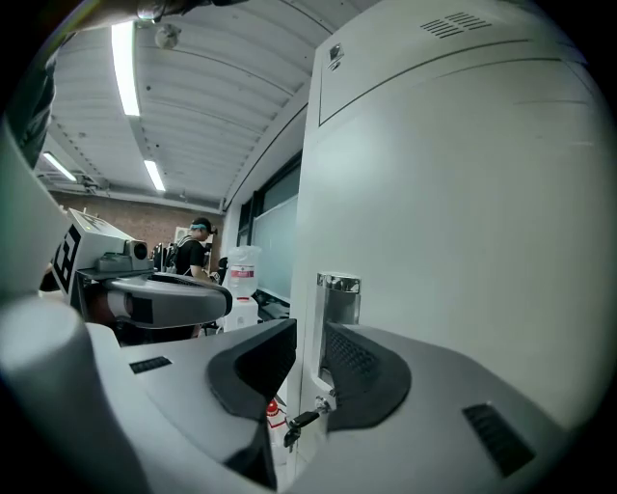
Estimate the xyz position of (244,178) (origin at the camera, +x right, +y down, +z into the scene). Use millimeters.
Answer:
(-1177, -1269, 2367)

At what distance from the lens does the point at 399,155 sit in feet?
0.258

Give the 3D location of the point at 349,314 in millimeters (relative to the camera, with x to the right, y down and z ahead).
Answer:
(29, 47, 100)

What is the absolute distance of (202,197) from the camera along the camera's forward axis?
338.1cm

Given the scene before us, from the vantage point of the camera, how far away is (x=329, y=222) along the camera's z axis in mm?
124

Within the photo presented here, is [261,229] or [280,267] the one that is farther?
[261,229]

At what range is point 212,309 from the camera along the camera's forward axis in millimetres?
97

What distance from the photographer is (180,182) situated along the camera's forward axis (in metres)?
2.595

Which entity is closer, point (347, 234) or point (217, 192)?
point (347, 234)

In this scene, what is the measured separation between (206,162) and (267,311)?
9.237 feet

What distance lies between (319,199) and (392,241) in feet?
0.267

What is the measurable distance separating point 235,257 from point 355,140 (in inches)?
49.18

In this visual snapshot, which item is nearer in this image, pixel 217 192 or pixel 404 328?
pixel 404 328

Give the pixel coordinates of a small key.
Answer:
(301, 421)

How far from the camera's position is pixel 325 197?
130 millimetres

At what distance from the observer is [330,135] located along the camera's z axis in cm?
13.4

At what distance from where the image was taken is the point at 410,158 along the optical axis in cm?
7.3

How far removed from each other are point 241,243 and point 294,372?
3463 millimetres
